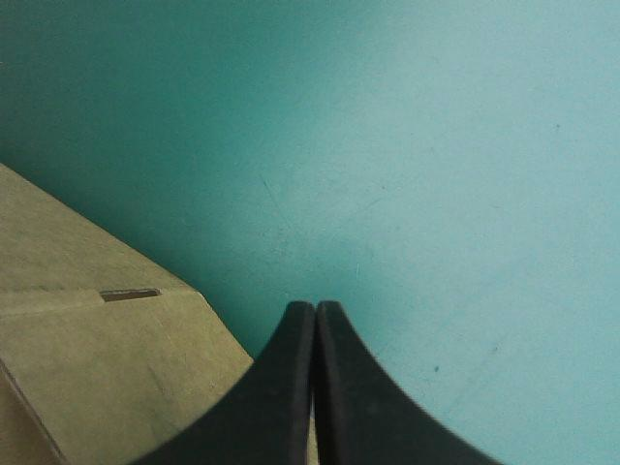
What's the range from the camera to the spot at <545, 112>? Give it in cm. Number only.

31.6

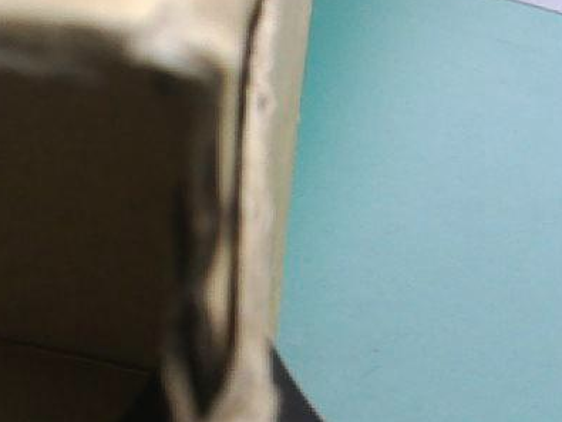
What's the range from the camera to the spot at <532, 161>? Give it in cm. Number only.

39.8

